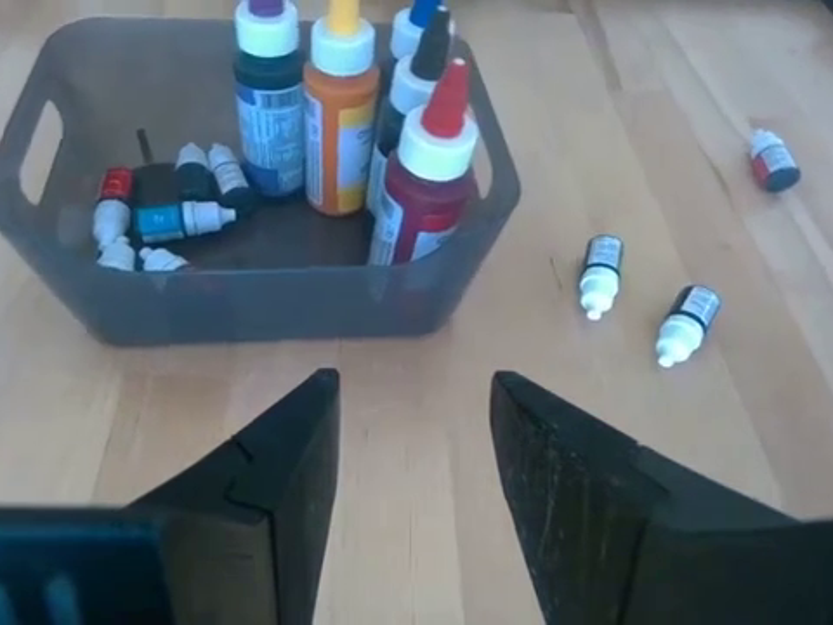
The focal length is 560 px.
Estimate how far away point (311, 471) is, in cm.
7.8
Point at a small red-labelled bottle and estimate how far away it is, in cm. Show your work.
Location: (427, 176)
Endpoints: (392, 157), (470, 172)
Span in the image = sqrt((470 - 392)^2 + (172 - 157)^2) = 79 px
True span: about 3.0 cm
Distance = focal length * true span / span in the image = 560 * 3.0 / 79 = 21.3 cm
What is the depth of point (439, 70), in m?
0.215
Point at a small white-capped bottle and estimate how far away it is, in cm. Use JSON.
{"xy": [604, 245], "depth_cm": 28.4}
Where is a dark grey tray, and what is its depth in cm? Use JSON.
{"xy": [131, 72], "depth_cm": 26.9}
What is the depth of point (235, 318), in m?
0.231
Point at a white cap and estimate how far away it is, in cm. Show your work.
Location: (266, 33)
Endpoints: (235, 29), (297, 29)
Span in the image = 297 - 235 = 62 px
True span: about 2.7 cm
Distance = focal length * true span / span in the image = 560 * 2.7 / 62 = 24.4 cm
